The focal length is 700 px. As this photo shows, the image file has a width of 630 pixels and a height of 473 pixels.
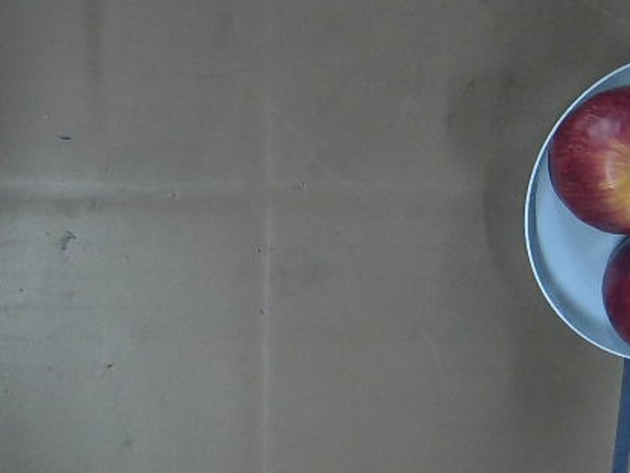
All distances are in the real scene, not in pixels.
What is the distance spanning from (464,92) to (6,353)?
12.50 inches

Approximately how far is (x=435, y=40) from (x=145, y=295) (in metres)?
0.23

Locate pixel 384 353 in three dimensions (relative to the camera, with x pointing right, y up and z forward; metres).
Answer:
(0.043, -0.073, 0.439)

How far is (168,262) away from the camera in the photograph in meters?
0.42

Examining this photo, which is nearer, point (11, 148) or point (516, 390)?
point (11, 148)

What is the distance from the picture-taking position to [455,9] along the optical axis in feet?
1.35

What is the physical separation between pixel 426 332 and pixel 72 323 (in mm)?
218

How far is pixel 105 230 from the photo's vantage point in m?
0.41

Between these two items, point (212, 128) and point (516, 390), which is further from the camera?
point (516, 390)

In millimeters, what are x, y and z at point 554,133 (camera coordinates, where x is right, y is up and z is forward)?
(133, 57, 400)

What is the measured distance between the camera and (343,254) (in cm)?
42.8

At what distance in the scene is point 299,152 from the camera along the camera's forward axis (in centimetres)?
41.7

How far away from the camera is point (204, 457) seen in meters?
0.44

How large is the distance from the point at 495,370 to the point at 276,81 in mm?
223

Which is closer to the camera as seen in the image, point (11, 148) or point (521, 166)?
point (11, 148)

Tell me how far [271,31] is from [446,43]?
10.2cm

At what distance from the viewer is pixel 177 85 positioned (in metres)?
0.41

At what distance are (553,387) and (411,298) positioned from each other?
108mm

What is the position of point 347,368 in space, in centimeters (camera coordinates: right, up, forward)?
(2.0, -8.2, 43.8)

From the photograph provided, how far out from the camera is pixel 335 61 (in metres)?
0.41

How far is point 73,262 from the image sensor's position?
0.41 m
